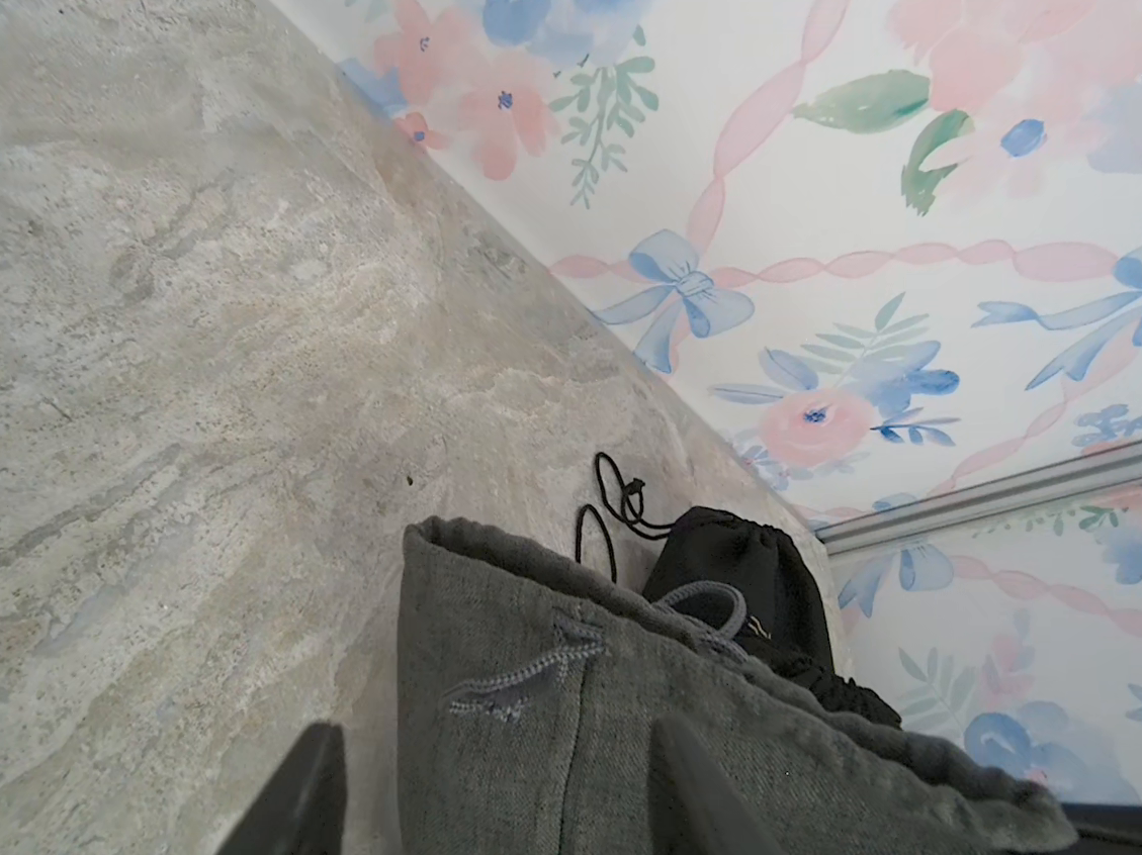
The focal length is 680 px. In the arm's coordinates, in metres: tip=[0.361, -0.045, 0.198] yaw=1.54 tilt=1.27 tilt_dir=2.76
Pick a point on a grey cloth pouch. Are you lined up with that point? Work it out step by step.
Grey cloth pouch: pixel (908, 840)
Going straight down, the gripper lands at: (25, 826)
Offset right in the picture ≈ 0.128 m
Offset up in the picture ≈ -0.006 m
Picture right, in the arm's axes = (cos(yaw), sin(yaw)) = (cos(1.54), sin(1.54)) = (0.031, 1.000)
Picture up, in the arm's axes = (-sin(yaw), cos(yaw)) = (-1.000, 0.031)
Move = offset right · picture right + offset up · picture up = 0.128 · (0.031, 1.000) + (-0.006) · (-1.000, 0.031) = (0.010, 0.128) m
New position = tip + move = (0.361, -0.045) + (0.010, 0.128) = (0.371, 0.083) m
Distance to move = √(0.010² + 0.128²) = 0.128 m
Lined up (within 0.02 m)? 0.128 ≥ 0.02, so no
